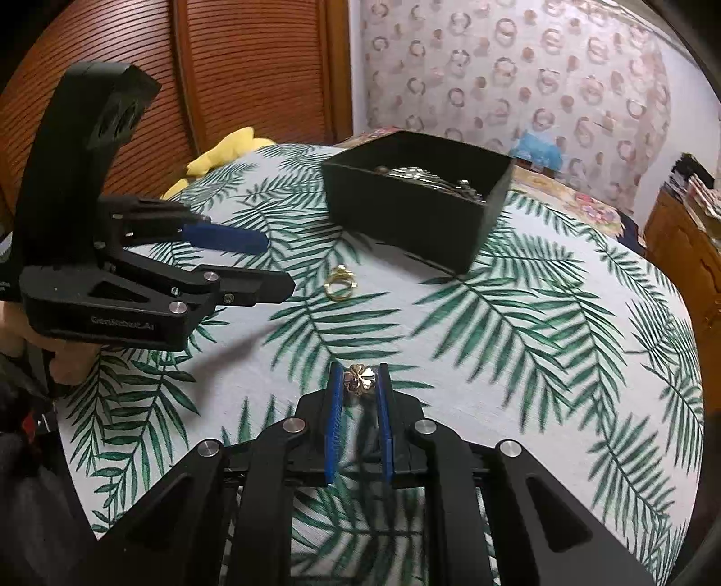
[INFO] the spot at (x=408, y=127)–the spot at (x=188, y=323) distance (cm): 232.4
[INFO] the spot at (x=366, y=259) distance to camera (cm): 19.9
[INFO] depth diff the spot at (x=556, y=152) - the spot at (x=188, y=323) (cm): 121.3
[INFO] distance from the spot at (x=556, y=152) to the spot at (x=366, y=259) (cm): 198.9
